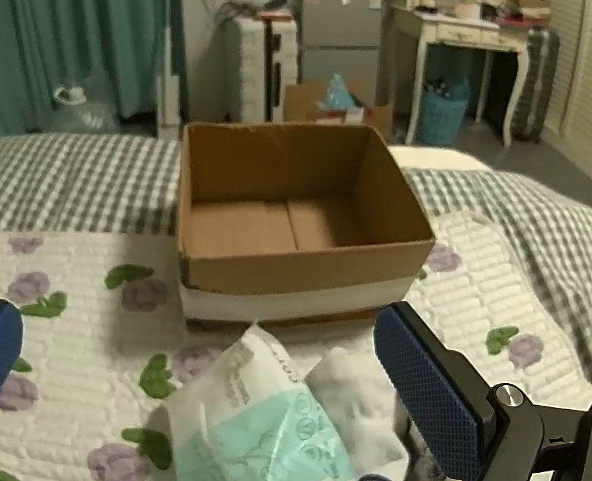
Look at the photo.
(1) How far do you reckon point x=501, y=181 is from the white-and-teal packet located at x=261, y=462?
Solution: 0.536 meters.
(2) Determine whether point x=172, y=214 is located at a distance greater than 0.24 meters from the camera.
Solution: Yes.
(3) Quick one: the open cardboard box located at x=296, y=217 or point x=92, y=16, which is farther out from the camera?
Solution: Point x=92, y=16.
